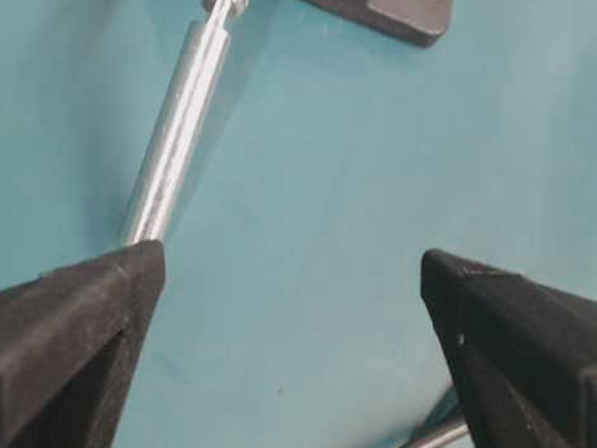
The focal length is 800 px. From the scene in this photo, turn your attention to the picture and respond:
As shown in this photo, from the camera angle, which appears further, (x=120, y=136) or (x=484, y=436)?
(x=120, y=136)

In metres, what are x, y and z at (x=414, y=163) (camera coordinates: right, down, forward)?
(0.039, -0.020, 0.267)

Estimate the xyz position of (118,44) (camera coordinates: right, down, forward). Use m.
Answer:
(-0.053, -0.053, 0.236)

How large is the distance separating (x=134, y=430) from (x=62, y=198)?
64 millimetres

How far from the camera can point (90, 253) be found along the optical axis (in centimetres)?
21.4

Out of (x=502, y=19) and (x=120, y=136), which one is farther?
(x=502, y=19)

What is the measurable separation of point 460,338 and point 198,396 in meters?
0.092

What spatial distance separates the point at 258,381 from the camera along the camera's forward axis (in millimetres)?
223

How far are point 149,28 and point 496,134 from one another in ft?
0.413

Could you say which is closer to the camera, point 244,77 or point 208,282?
point 208,282

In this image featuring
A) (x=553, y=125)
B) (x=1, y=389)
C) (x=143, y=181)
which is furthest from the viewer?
(x=553, y=125)

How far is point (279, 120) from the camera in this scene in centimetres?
25.1

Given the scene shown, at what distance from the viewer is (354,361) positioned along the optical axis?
0.775ft

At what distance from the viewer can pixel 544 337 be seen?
109 mm

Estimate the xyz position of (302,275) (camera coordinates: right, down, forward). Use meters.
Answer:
(0.001, 0.015, 0.238)

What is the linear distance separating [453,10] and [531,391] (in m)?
0.208

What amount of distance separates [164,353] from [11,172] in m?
0.063

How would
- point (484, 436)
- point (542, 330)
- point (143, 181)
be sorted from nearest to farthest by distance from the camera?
point (542, 330)
point (484, 436)
point (143, 181)

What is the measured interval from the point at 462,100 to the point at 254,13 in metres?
0.080

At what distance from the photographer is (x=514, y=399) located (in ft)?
0.443

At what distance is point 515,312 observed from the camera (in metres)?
0.119

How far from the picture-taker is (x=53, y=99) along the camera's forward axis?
22.3 cm

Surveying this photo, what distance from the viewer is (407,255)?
0.835 ft
